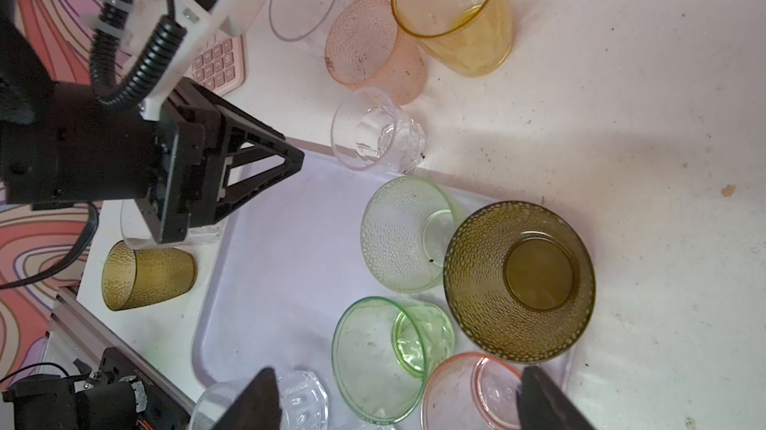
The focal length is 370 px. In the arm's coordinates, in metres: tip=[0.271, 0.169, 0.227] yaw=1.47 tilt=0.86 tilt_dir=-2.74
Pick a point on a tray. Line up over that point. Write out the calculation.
Tray: at (291, 272)
Where the gripper would land: (512, 325)
Error right in the image ≈ -0.238 m
Error up in the image ≈ 0.033 m
Image right, in the arm's axes = (cos(yaw), sin(yaw)) = (cos(1.47), sin(1.47)) = (0.101, 0.995)
Image up, in the arm's axes = (-sin(yaw), cos(yaw)) = (-0.995, 0.101)
Move = error right × image right + error up × image up = -0.238 × (0.101, 0.995) + 0.033 × (-0.995, 0.101) = (-0.057, -0.233) m
Target = tip + move = (0.271, 0.169) + (-0.057, -0.233) = (0.214, -0.064) m
Length of the move = √((-0.057)² + (-0.233)²) = 0.240 m
Lined up to begin with (within 0.02 m)? 0.240 ≥ 0.02, so no
